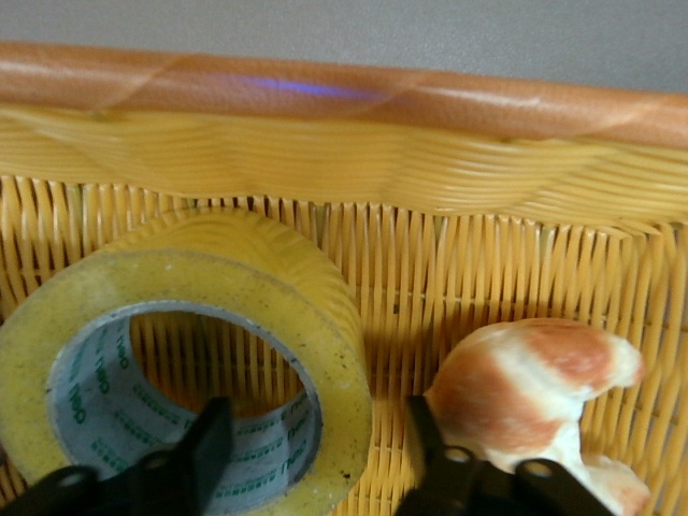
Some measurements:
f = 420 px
1. Tell me the distance between the spot at pixel (x=244, y=387) and the croissant near (x=533, y=393).
I get 11.1 cm.
2. Tell me the distance between the spot at pixel (x=489, y=495) and the spot at pixel (x=621, y=453).
I get 10.4 cm.
3. Tell me the distance between the spot at pixel (x=246, y=108) and the spot at pixel (x=598, y=159).
I get 7.8 cm.
